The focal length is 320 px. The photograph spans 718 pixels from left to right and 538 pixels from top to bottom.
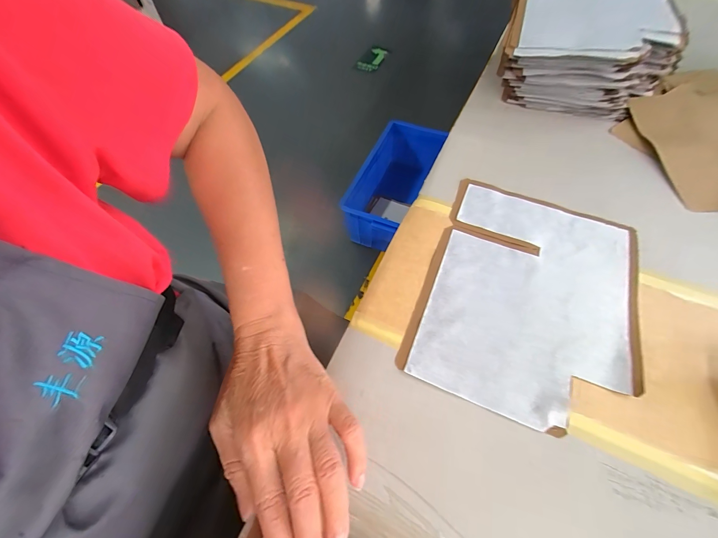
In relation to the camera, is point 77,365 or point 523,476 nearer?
point 77,365

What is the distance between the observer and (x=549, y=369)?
0.276m

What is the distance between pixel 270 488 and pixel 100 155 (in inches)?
8.70

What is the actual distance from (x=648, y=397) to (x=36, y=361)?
1.359 feet

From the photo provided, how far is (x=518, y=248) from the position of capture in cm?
33.7

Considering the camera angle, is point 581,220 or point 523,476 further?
point 581,220

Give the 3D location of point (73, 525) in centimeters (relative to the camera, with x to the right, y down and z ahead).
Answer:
(-17.3, 15.5, 19.3)

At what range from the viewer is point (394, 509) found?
0.228 meters

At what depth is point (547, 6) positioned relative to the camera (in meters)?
0.493

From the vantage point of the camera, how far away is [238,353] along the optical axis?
24.8 centimetres

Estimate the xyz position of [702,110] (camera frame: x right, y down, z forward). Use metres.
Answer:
(0.462, -0.213, 0.427)

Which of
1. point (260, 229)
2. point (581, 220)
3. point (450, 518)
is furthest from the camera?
point (581, 220)

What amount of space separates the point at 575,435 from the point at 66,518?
0.352m

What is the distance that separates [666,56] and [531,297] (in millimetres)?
379

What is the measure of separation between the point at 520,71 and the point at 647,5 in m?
0.265

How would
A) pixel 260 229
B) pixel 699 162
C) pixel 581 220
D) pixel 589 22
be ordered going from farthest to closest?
pixel 589 22 > pixel 699 162 > pixel 581 220 > pixel 260 229

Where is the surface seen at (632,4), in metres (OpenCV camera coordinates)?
(0.414, -0.400, 0.481)

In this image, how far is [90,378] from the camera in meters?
0.168

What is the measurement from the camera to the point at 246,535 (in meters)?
0.221

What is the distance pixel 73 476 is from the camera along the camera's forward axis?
0.532 feet

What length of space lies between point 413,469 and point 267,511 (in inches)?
4.19

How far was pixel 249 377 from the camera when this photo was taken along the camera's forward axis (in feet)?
0.761

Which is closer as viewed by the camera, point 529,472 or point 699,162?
point 529,472
